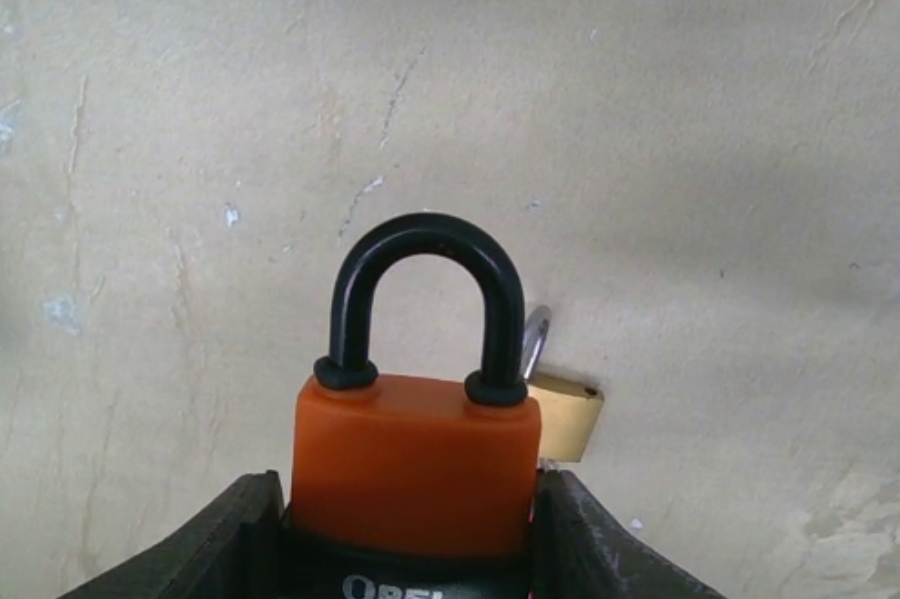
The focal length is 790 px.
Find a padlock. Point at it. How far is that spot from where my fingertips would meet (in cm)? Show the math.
Where the fingertips would meet: at (415, 486), depth: about 14.8 cm
Padlock: at (403, 547), depth: about 13.1 cm
Ahead = object depth - fingertip depth = 13.1 - 14.8 = -1.7 cm
Right of the fingertips: about -0.1 cm
Down from the fingertips: about 0.7 cm
Distance = sqrt(ahead^2 + right^2 + down^2) = sqrt((-1.7)^2 + (-0.1)^2 + 0.7^2) = 1.8 cm
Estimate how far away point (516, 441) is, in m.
0.129
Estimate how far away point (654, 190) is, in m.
0.269
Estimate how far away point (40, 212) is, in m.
0.286
